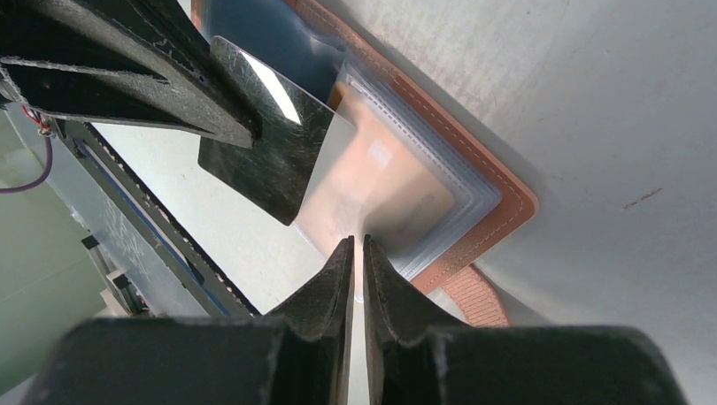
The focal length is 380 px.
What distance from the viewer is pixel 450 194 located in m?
0.12

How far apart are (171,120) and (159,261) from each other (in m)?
0.40

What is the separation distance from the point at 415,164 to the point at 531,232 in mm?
41

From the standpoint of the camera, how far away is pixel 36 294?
5.068 feet

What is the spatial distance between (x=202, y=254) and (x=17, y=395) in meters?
2.07

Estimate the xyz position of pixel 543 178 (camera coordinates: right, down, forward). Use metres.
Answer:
(0.052, -0.007, 0.105)

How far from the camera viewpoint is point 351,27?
0.12 m

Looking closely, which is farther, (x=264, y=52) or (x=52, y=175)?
(x=52, y=175)

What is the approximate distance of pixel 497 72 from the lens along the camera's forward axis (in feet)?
0.33

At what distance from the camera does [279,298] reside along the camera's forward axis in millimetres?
289

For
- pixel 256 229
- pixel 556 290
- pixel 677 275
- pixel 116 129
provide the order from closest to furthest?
1. pixel 677 275
2. pixel 556 290
3. pixel 256 229
4. pixel 116 129

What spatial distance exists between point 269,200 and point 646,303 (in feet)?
0.48

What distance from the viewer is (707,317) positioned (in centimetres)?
9.5

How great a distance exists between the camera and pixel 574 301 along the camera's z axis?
0.389ft

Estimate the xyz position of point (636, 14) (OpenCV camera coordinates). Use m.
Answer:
(0.056, -0.038, 0.075)

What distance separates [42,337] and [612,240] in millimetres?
2247

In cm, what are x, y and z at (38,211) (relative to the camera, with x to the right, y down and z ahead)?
(-113.8, 3.3, 135.6)

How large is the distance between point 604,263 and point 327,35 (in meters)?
0.11

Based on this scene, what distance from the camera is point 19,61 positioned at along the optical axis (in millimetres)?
121

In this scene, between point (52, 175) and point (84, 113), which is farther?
point (52, 175)

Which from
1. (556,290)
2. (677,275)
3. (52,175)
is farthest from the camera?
(52,175)

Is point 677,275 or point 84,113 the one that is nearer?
point 677,275

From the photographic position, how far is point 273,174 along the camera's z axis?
6.50 inches
